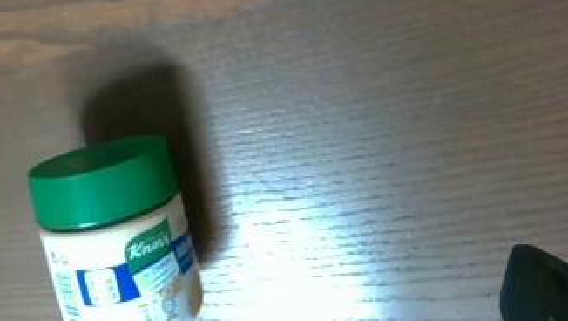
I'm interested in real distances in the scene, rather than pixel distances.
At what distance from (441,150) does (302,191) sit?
0.215 ft

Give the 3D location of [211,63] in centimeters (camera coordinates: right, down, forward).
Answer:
(-3.5, -4.6, 26.6)

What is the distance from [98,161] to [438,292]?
0.552 feet

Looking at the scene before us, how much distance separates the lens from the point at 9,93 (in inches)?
11.26

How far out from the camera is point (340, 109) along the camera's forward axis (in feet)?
0.87

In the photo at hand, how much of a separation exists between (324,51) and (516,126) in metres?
0.09

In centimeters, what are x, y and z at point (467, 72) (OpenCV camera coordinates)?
(7.7, -3.8, 25.2)

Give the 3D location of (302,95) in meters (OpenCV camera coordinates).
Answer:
(0.008, -0.031, 0.265)

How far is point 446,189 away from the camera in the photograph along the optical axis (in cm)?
26.8

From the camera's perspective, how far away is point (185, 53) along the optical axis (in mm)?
266

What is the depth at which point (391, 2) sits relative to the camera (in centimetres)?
24.7

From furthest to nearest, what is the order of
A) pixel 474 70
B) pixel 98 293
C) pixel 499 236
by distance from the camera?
pixel 499 236 → pixel 474 70 → pixel 98 293

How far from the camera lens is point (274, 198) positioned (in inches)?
11.09

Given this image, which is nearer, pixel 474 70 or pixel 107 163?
pixel 107 163

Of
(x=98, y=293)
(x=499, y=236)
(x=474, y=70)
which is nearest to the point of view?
(x=98, y=293)

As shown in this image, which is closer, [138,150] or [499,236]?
[138,150]

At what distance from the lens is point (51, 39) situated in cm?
27.3

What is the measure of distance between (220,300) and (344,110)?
0.395 ft

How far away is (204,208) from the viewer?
0.29 m

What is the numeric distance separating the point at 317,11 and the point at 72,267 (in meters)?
0.15

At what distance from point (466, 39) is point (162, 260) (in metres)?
0.16

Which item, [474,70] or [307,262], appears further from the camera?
[307,262]

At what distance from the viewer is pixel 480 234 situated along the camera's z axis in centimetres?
27.2
